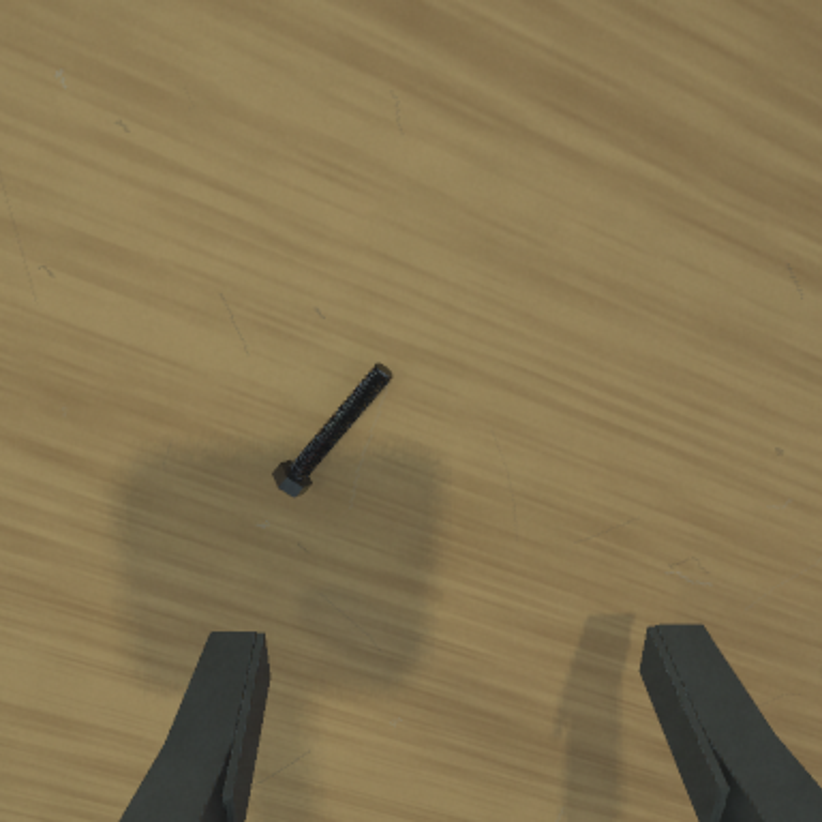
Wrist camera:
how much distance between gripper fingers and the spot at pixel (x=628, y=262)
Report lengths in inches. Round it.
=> roughly 3 inches
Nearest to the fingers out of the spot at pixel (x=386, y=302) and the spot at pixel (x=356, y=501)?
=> the spot at pixel (x=356, y=501)
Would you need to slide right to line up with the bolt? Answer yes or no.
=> no
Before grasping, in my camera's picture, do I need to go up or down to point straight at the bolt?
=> up
